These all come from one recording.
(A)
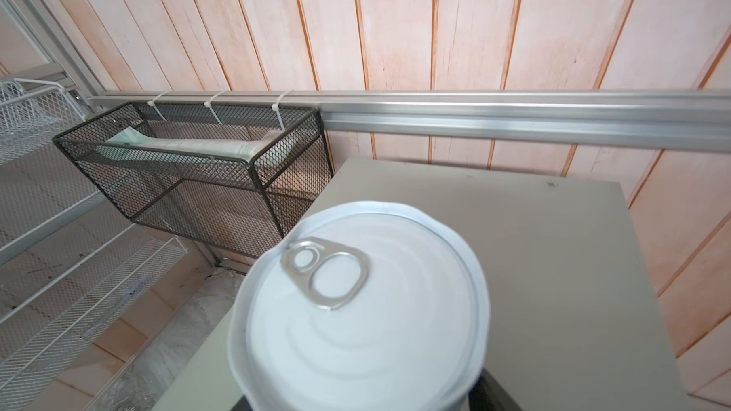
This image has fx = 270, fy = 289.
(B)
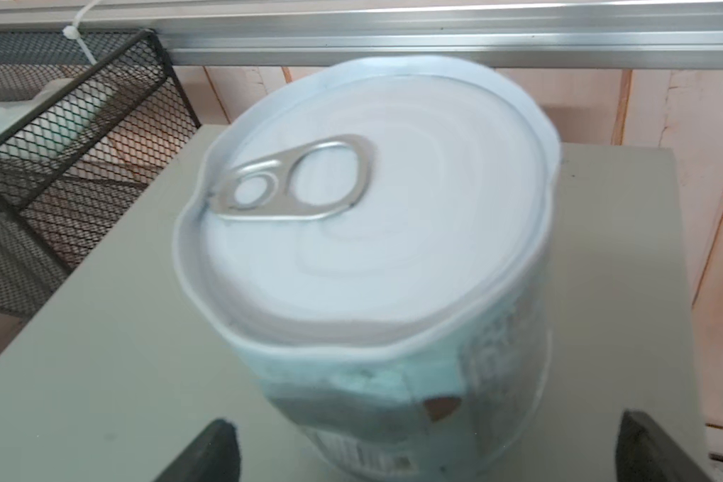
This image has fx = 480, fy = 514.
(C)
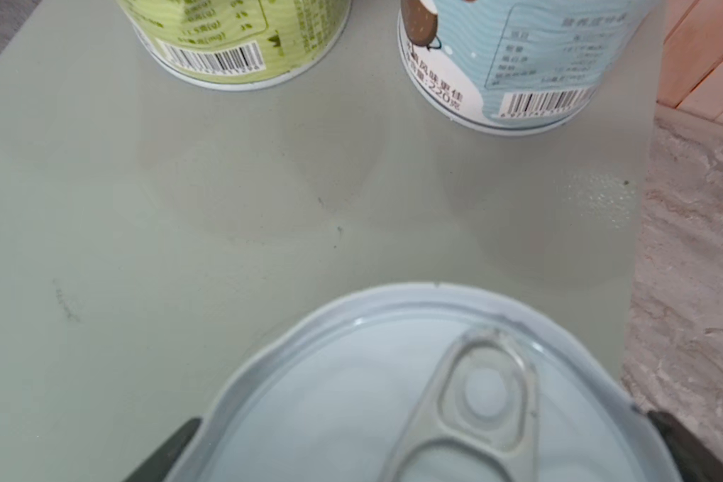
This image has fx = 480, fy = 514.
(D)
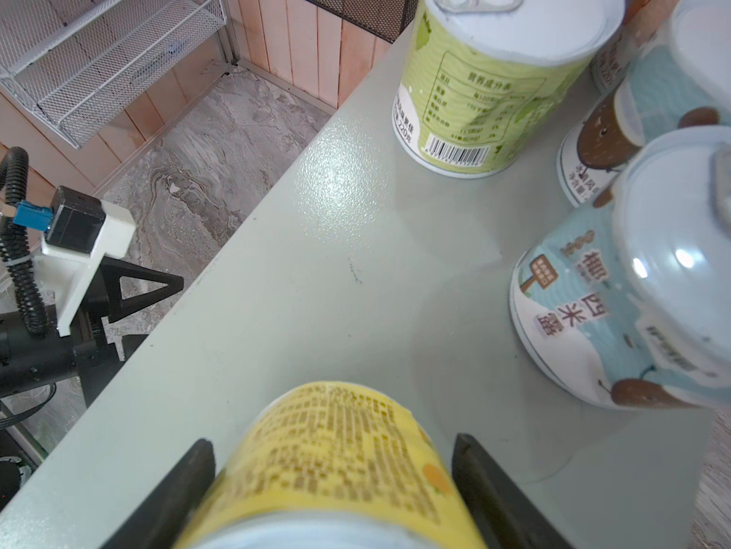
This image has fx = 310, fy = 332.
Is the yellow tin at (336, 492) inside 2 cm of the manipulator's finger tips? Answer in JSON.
{"result": false}
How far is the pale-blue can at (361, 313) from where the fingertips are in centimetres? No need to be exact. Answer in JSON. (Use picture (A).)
{"result_cm": 3}
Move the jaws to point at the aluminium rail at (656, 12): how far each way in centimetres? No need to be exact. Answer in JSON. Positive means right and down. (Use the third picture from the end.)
{"right_cm": 10, "down_cm": -6}
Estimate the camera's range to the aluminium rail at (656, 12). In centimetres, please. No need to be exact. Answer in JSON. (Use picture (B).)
{"result_cm": 19}
